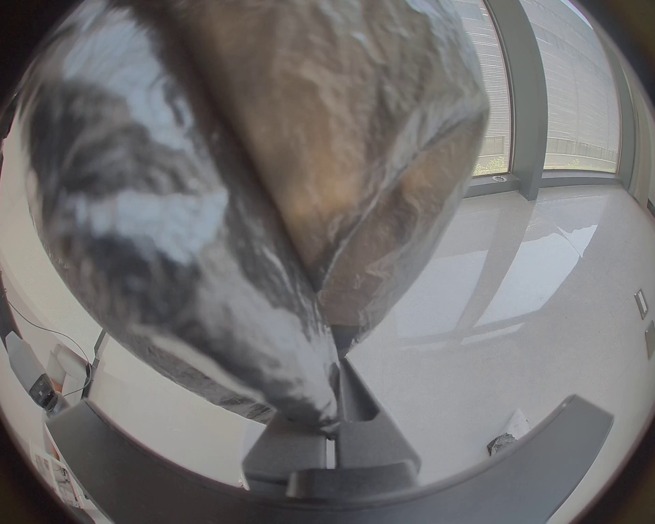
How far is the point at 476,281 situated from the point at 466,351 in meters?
0.21

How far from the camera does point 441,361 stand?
33.3 centimetres

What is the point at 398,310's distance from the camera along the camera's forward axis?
1.531ft

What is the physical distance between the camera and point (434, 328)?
39.2 centimetres

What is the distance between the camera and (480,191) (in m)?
0.60

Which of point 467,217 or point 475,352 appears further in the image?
point 467,217

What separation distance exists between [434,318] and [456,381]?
167 millimetres

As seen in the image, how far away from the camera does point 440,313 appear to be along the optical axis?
0.41 meters

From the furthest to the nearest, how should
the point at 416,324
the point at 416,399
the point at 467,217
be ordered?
1. the point at 467,217
2. the point at 416,324
3. the point at 416,399

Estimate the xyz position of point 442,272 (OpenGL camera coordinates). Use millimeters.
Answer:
(357, -33, -486)

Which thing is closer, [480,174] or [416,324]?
[416,324]

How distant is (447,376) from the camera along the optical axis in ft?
1.00

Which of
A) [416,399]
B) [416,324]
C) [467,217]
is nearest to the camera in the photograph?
[416,399]

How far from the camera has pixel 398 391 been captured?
330 mm

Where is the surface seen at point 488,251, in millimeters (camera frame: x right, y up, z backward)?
(531, 33, -454)

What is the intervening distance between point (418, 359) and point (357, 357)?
152 mm

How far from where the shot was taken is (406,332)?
16.39 inches

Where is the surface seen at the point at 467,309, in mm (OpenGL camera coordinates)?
(373, -126, -382)

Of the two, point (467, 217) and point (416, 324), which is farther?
point (467, 217)

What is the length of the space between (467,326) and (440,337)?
0.08m

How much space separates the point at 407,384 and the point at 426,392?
1.85 inches

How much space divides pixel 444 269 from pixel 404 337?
0.822 ft

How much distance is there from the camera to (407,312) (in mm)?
452
